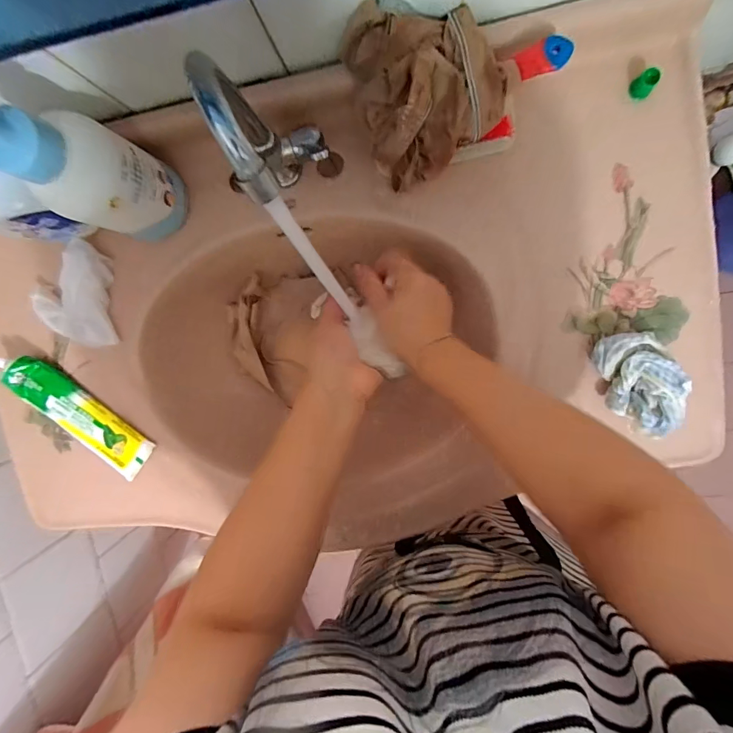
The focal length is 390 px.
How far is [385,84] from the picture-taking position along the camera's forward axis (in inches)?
12.58

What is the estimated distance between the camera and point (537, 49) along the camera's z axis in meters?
0.301

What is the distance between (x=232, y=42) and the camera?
297 mm

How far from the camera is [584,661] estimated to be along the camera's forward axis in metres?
0.196

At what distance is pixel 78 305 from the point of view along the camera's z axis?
16.82 inches

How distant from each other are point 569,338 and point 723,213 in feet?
2.899

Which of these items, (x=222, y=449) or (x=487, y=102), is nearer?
(x=487, y=102)

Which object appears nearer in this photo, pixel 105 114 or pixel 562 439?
pixel 562 439

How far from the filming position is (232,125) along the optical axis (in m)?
0.211

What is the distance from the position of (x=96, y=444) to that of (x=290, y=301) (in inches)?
11.29

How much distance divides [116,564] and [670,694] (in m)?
0.820

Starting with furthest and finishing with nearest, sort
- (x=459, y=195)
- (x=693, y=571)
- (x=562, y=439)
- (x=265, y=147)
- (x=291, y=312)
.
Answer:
(x=291, y=312)
(x=459, y=195)
(x=265, y=147)
(x=562, y=439)
(x=693, y=571)

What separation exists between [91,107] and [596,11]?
454 mm

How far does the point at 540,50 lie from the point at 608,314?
235 mm

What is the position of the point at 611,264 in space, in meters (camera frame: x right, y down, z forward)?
(0.238, -0.099, 0.376)

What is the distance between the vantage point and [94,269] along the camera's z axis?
1.379 ft

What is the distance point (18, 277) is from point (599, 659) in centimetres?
68.7

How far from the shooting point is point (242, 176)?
22.1 centimetres

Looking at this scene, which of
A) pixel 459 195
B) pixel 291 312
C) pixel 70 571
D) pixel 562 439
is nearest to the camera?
pixel 562 439

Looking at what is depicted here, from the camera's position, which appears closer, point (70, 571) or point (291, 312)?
point (291, 312)

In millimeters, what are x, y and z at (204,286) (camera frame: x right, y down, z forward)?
(-193, -96, 461)

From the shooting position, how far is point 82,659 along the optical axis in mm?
614

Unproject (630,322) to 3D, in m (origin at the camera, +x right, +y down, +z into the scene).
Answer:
(0.260, -0.043, 0.381)
